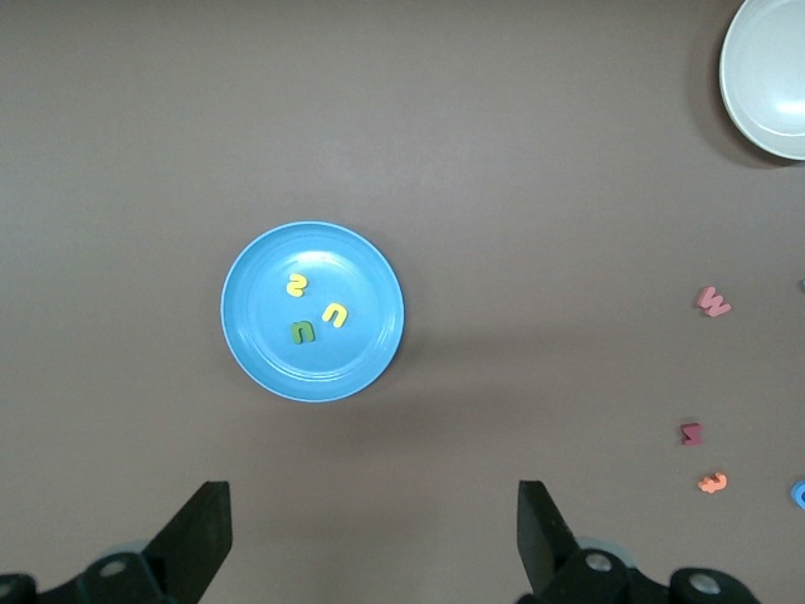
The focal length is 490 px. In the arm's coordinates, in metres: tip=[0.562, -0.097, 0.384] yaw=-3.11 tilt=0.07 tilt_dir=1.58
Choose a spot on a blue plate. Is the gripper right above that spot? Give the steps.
Blue plate: pixel (315, 351)
Spot straight below the gripper: (397, 312)
Offset right in the image ≈ -0.094 m
Offset up in the image ≈ -0.045 m
Image right, in the arm's axes = (cos(yaw), sin(yaw)) = (cos(-3.11), sin(-3.11)) = (-1.000, -0.032)
Image up, in the arm's axes = (-sin(yaw), cos(yaw)) = (0.032, -1.000)
Move = offset right · image right + offset up · image up = -0.094 · (-1.000, -0.032) + (-0.045) · (0.032, -1.000) = (0.093, 0.048) m
Goal = tip + move = (0.562, -0.097) + (0.093, 0.048) = (0.655, -0.049) m
Distance to move = √(0.093² + 0.048²) = 0.105 m
Lined up (within 0.02 m)? 0.105 ≥ 0.02, so no
